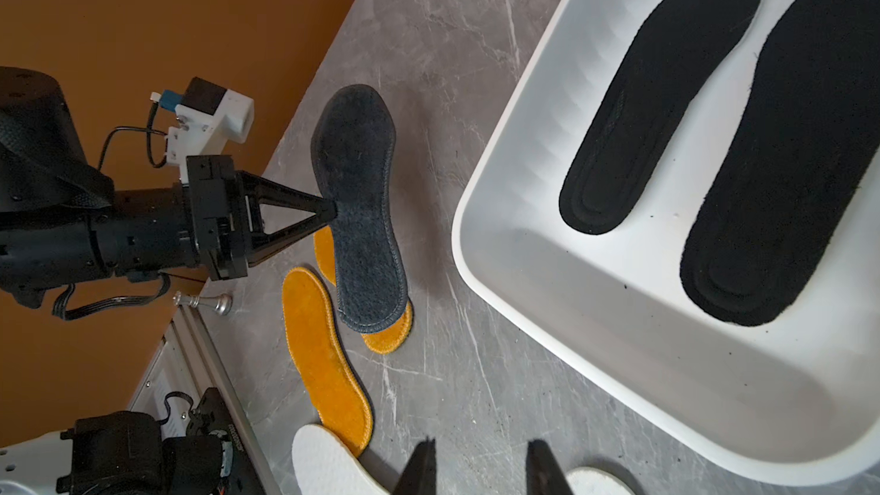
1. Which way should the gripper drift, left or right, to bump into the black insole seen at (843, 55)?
right
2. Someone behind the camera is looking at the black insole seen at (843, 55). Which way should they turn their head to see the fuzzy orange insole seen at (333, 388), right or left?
left
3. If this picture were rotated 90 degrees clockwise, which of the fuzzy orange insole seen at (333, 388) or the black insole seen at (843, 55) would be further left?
the fuzzy orange insole
